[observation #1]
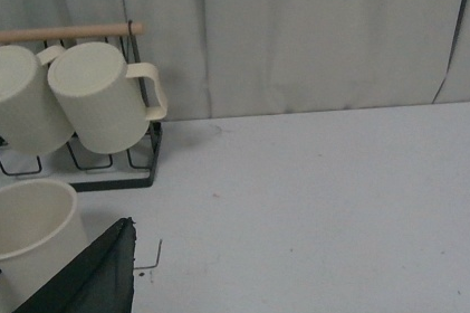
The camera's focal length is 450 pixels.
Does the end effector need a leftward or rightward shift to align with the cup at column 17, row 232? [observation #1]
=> left
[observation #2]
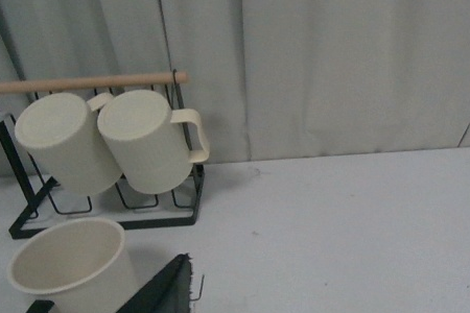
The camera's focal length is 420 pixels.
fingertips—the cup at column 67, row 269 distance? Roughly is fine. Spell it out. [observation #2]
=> thirty-eight centimetres
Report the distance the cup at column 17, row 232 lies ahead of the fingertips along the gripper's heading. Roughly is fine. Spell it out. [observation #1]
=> twenty-two centimetres
